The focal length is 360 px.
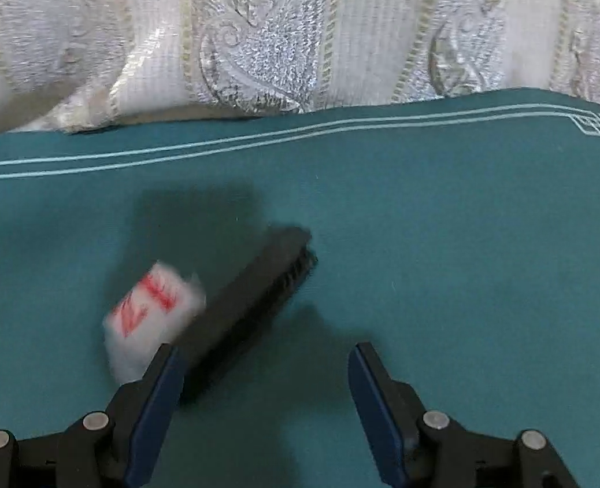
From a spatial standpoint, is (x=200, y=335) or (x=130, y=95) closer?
(x=200, y=335)

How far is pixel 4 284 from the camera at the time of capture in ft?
0.733

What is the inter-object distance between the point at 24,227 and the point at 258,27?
0.270 m

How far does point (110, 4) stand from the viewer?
19.3 centimetres

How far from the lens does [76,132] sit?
29.0 cm

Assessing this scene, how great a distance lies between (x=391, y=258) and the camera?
0.185 metres

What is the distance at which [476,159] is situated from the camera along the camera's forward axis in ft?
0.739

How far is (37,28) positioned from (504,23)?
13.92 inches

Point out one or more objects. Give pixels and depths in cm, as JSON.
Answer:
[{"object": "black brush", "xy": [255, 296], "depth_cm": 15.3}, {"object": "white packet", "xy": [151, 314], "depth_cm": 14.6}, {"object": "green mat", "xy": [474, 236], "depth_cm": 18.5}]

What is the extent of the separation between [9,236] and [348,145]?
12.54 inches

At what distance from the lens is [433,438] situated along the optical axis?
7.0cm

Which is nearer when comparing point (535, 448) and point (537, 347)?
point (535, 448)

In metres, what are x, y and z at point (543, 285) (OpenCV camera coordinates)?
(0.131, 0.020, 0.157)

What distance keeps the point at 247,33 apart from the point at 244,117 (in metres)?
0.103

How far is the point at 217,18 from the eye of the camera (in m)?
0.191

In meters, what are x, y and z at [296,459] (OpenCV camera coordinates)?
(0.001, 0.087, 0.125)

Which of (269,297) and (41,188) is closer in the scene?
(269,297)

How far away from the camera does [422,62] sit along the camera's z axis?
0.801ft
